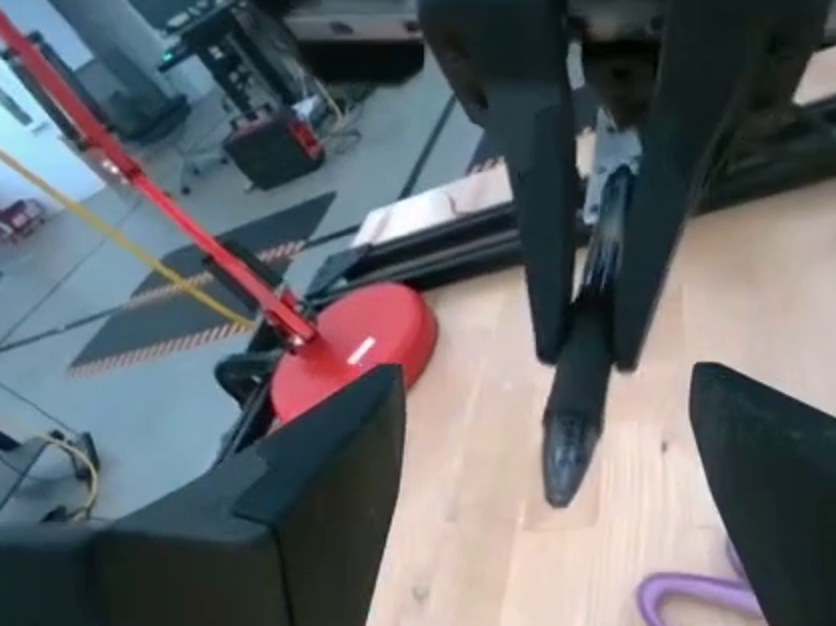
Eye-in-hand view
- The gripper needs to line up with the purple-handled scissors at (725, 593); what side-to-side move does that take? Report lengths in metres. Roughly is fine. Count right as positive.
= 0.09
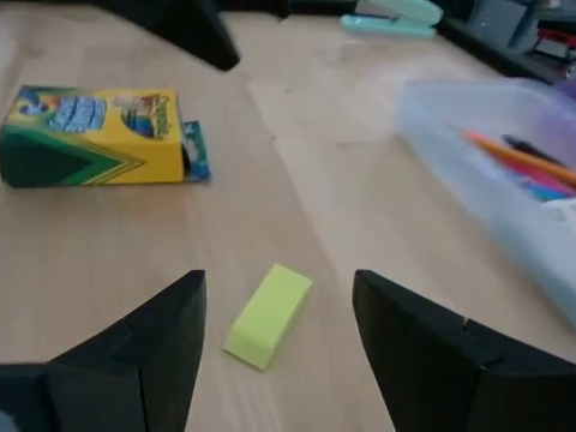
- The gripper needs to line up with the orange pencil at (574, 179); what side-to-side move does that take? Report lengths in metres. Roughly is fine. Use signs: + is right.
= 0.20
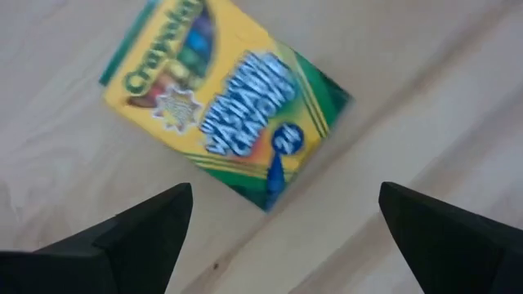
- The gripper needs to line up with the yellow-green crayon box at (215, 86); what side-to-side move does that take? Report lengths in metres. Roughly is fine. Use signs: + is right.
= -0.03
